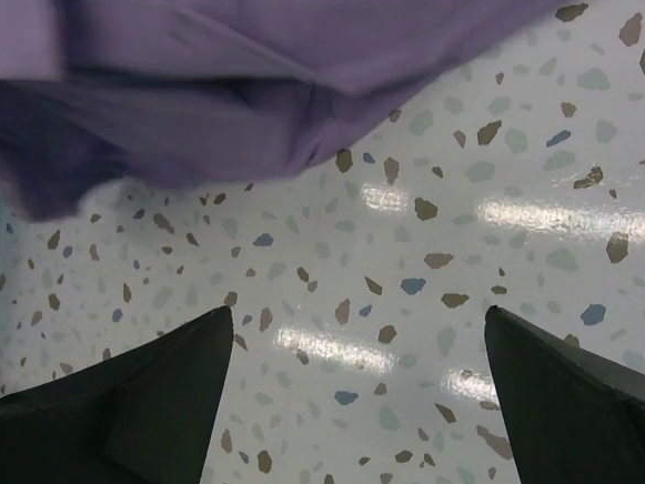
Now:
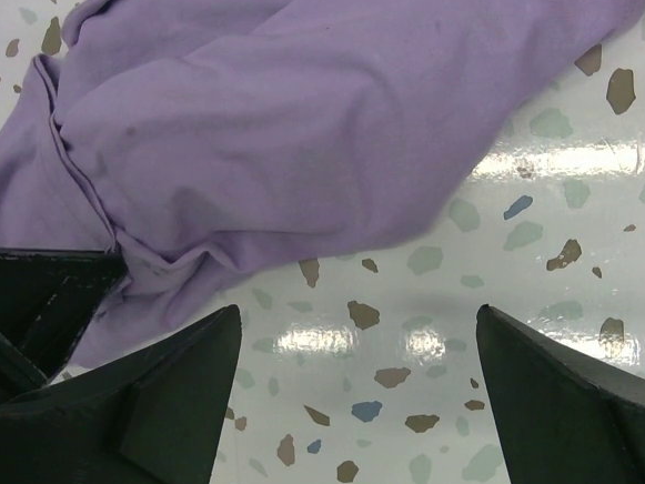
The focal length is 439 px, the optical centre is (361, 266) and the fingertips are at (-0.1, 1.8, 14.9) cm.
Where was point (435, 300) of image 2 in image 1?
[483, 203]
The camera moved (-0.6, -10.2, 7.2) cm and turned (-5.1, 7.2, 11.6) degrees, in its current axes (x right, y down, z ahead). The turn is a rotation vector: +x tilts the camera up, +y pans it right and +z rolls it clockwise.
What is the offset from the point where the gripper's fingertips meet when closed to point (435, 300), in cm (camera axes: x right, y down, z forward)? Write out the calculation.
In image 1: (483, 203)
Lens distortion: small
Without the rotation = (483, 203) rotated by (5.1, -7.2, -11.6) degrees = (409, 147)
Disparity in y = 147 - 300 = -153 px
Pixels from centre = 147 - 266 = -119 px
Depth = (focal length * move down - pixels from centre * move ahead) / disparity = (439 * (-10.2) - (-119) * 7.2) / (-153) = (-4477.8 - (-856.8)) / (-153) = -3621 / (-153) = 23.7 cm
Right of the camera = (x - centre x) * depth / focal length = (435 - 361) * 23.7 / 439 = 4.0 cm
Down from the camera = (y - centre y) * depth / focal length = (300 - 266) * 23.7 / 439 = 1.8 cm
Offset = (right, down, depth) - fingertips = (4.0, 1.8, 23.7) - (-0.1, 1.8, 14.9) = (4.1, 0.0, 8.8) cm
Is that point where the fingertips would close? no
